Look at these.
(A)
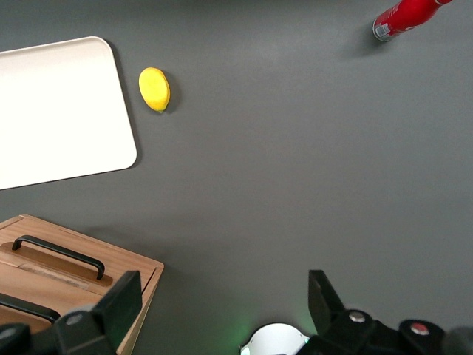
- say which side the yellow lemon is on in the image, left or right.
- Left.
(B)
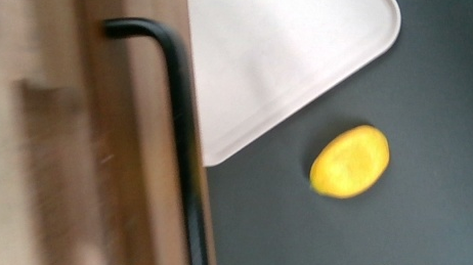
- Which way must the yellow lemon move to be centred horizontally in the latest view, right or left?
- Left.
